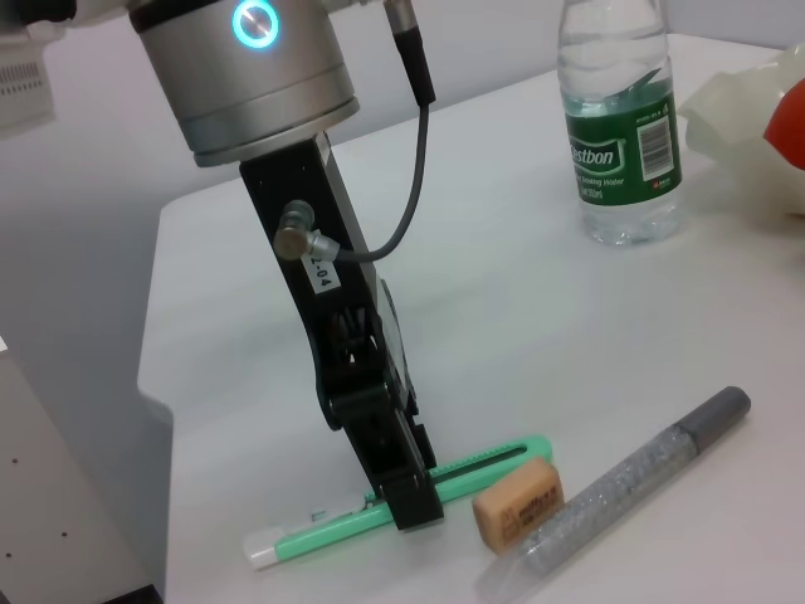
Need the tan eraser's length. Reply in plain English. Answer: The estimated length of the tan eraser is 3.4 centimetres.
Which of the two, the bottle or the tan eraser, is further from the camera? Reply in plain English. Answer: Comparing the bottle with the tan eraser, the object at greater depth is the bottle.
The tan eraser — how wide is it in reality? Reply in plain English. Answer: The width of the tan eraser is 2.1 centimetres.
